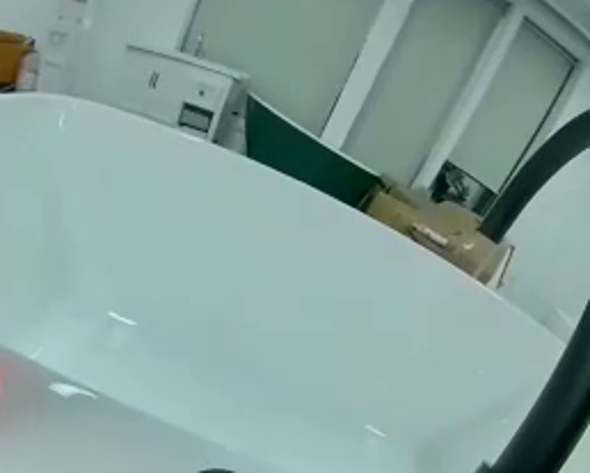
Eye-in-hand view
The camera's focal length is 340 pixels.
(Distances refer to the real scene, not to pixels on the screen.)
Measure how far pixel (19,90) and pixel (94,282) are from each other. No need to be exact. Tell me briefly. Estimated: 362 cm.
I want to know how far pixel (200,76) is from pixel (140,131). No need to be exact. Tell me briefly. The distance is about 238 cm.
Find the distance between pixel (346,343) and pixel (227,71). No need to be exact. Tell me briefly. 267 cm
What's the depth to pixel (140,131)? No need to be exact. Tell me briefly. It's 69 cm away.
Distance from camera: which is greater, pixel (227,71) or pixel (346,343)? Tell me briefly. pixel (227,71)
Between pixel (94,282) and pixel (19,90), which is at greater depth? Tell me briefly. pixel (19,90)
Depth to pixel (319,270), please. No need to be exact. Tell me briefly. The depth is 74 cm.
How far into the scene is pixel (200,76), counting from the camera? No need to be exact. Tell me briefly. 276 cm from the camera.
